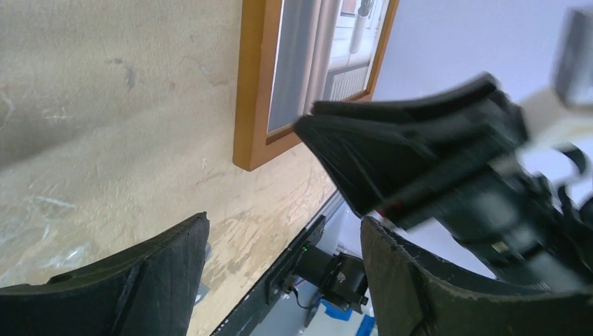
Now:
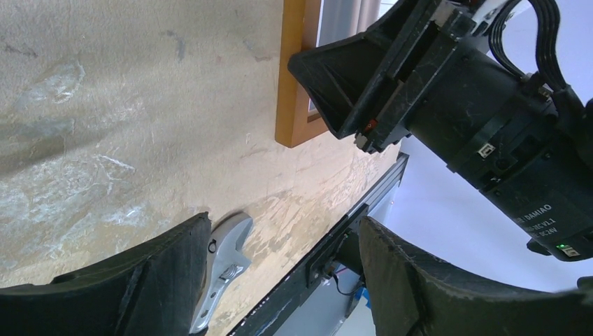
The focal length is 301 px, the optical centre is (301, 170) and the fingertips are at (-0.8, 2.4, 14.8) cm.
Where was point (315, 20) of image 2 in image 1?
[273, 47]
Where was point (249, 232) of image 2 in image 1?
[207, 257]
